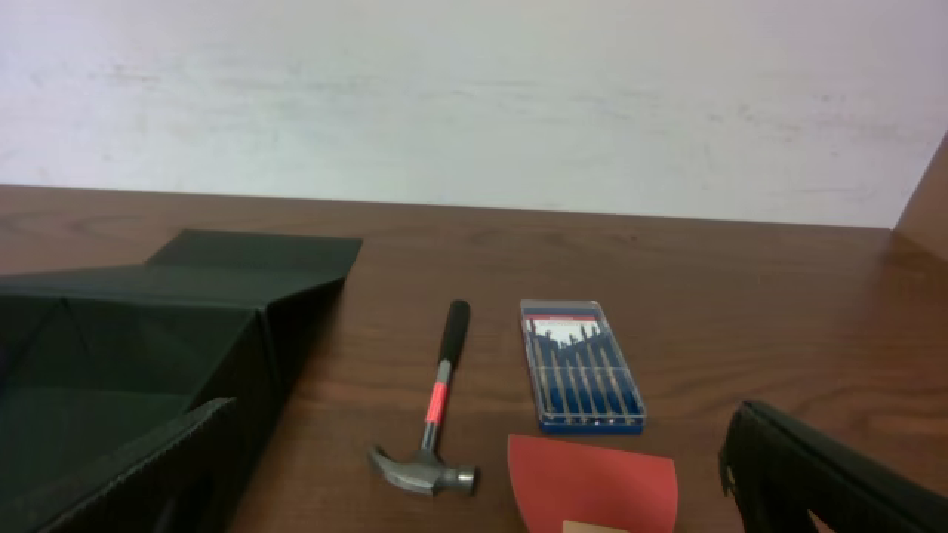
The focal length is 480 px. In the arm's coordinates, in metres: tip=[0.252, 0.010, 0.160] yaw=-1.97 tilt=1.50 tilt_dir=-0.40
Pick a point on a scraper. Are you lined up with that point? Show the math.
Scraper: at (593, 481)
Where the gripper would land if lowered straight down: below the image
Offset right in the image ≈ 0.071 m
Offset up in the image ≈ 0.109 m
Image right, in the arm's axes = (cos(yaw), sin(yaw)) = (cos(-1.97), sin(-1.97)) = (-0.389, -0.921)
Image up, in the arm's axes = (-sin(yaw), cos(yaw)) = (0.921, -0.389)
Move = offset right · image right + offset up · image up = 0.071 · (-0.389, -0.921) + 0.109 · (0.921, -0.389) = (0.073, -0.108) m
New position = tip + move = (0.252, 0.010) + (0.073, -0.108) = (0.325, -0.098) m
Length of the move = √(0.073² + (-0.108)²) = 0.130 m
Lined up (within 0.02 m)? 0.130 ≥ 0.02, so no
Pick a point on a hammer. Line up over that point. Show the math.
Hammer: at (428, 434)
Where the gripper would land if lowered straight down: below the image
Offset right in the image ≈ -0.023 m
Offset up in the image ≈ 0.141 m
Image right, in the arm's axes = (cos(yaw), sin(yaw)) = (cos(-1.97), sin(-1.97)) = (-0.389, -0.921)
Image up, in the arm's axes = (-sin(yaw), cos(yaw)) = (0.921, -0.389)
Move = offset right · image right + offset up · image up = -0.023 · (-0.389, -0.921) + 0.141 · (0.921, -0.389) = (0.139, -0.034) m
New position = tip + move = (0.252, 0.010) + (0.139, -0.034) = (0.391, -0.024) m
Length of the move = √(0.139² + (-0.034)²) = 0.143 m
Lined up before moving (within 0.02 m)? 0.143 ≥ 0.02, so no
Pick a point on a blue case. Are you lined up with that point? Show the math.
Blue case: at (581, 367)
Where the gripper would land if lowered straight down: below the image
Offset right in the image ≈ 0.084 m
Offset up in the image ≈ 0.209 m
Image right, in the arm's axes = (cos(yaw), sin(yaw)) = (cos(-1.97), sin(-1.97)) = (-0.389, -0.921)
Image up, in the arm's axes = (-sin(yaw), cos(yaw)) = (0.921, -0.389)
Move = offset right · image right + offset up · image up = 0.084 · (-0.389, -0.921) + 0.209 · (0.921, -0.389) = (0.160, -0.159) m
New position = tip + move = (0.252, 0.010) + (0.160, -0.159) = (0.412, -0.149) m
Length of the move = √(0.160² + (-0.159)²) = 0.226 m
Lined up (within 0.02 m)? 0.226 ≥ 0.02, so no
